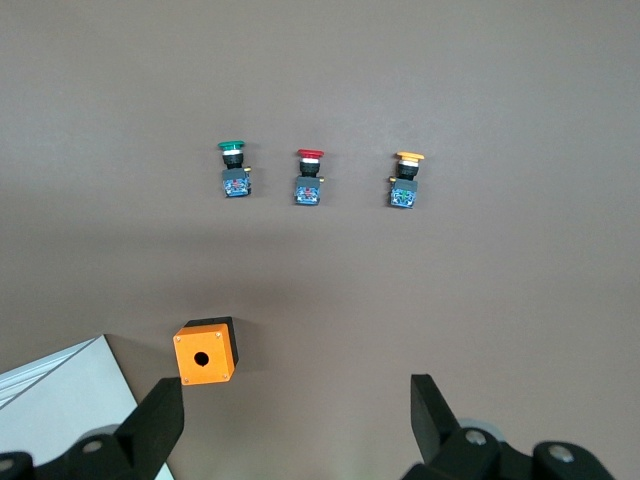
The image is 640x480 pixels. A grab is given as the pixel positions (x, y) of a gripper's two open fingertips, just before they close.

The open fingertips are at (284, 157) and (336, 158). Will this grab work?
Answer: Yes

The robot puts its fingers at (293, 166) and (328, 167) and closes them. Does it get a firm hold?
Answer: Yes

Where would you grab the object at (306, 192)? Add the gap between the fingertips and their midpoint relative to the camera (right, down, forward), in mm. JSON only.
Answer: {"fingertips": [[291, 176], [329, 179]], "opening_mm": 56, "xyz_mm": [-18, -93, 567]}

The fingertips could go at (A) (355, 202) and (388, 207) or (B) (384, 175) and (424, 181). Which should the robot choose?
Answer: B

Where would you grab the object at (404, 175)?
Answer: [[385, 176], [422, 183]]

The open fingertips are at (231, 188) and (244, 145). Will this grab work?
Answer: No

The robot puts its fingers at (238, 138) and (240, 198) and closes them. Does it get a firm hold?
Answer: Yes

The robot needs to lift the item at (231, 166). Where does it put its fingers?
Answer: [[219, 171], [257, 167]]

